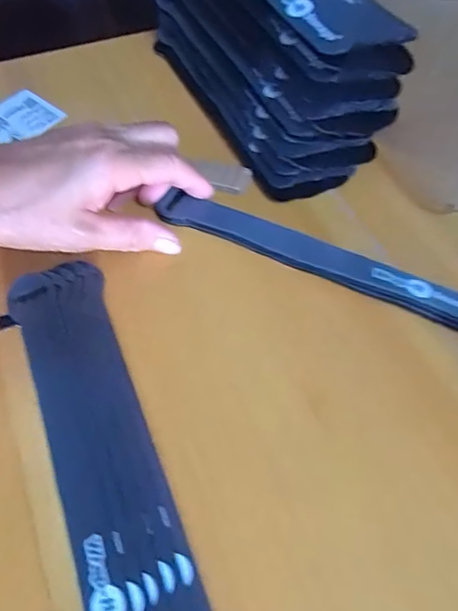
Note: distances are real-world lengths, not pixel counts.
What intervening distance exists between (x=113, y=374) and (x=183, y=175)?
115mm

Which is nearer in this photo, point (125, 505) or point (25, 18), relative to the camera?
point (125, 505)

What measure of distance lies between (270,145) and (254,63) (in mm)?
51

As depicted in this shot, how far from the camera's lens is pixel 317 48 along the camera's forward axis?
254mm

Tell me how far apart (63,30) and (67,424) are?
43.6 cm

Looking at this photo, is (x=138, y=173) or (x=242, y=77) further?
(x=242, y=77)

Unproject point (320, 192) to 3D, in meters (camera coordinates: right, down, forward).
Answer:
(0.057, -0.074, 0.329)

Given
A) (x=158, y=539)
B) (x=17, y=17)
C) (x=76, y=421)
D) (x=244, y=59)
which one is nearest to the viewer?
(x=158, y=539)

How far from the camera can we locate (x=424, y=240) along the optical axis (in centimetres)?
32.8

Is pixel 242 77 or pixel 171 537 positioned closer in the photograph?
pixel 171 537

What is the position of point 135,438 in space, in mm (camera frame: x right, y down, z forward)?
(-44, 60, 239)

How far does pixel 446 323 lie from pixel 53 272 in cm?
21.2

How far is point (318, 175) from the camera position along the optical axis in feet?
1.039

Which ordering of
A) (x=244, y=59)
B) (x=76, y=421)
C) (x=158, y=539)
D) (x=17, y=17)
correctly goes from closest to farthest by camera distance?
1. (x=158, y=539)
2. (x=76, y=421)
3. (x=244, y=59)
4. (x=17, y=17)

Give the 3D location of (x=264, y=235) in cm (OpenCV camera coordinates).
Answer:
(1.9, -4.2, 29.6)

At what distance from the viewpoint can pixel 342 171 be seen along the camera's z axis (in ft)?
1.063

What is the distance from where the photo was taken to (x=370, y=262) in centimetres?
29.5

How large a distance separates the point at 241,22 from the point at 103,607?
31.0 cm

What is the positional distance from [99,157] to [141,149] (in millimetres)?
30

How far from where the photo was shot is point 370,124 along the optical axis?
0.290 metres

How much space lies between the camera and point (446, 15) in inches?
18.78

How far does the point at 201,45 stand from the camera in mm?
348

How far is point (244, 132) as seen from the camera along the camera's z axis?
334 mm
